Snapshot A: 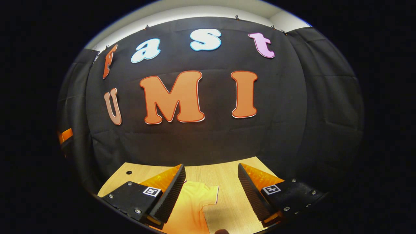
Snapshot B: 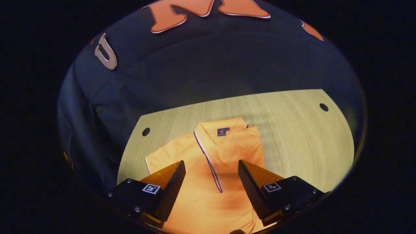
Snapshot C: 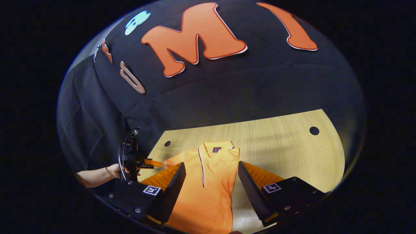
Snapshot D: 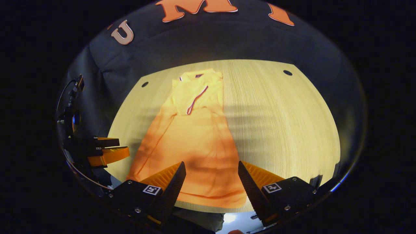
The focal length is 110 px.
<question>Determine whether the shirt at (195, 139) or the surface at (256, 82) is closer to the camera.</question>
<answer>shirt at (195, 139)</answer>
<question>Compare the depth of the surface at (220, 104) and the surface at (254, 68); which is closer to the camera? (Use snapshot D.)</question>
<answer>surface at (220, 104)</answer>
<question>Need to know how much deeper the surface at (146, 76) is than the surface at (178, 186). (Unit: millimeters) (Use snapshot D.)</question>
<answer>494</answer>
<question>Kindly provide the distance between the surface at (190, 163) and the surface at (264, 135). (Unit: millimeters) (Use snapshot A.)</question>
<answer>543</answer>
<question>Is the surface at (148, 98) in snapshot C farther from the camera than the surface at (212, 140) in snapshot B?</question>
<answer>Yep.</answer>
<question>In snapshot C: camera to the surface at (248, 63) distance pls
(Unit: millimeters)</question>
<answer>289</answer>
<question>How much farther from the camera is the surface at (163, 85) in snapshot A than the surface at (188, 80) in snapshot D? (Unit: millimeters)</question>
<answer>76</answer>
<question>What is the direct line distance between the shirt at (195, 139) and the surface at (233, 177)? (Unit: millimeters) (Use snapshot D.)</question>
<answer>141</answer>
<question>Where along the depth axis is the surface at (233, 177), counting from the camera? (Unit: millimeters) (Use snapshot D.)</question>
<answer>195</answer>
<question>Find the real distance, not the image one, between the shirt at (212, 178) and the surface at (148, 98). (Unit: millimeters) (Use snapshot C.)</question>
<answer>590</answer>
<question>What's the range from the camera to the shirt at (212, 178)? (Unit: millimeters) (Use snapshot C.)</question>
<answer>326</answer>
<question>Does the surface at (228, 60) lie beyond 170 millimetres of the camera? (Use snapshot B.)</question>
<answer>Yep.</answer>
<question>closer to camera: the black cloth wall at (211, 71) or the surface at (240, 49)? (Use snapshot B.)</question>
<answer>surface at (240, 49)</answer>
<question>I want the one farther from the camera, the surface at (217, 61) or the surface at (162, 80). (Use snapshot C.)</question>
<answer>surface at (162, 80)</answer>
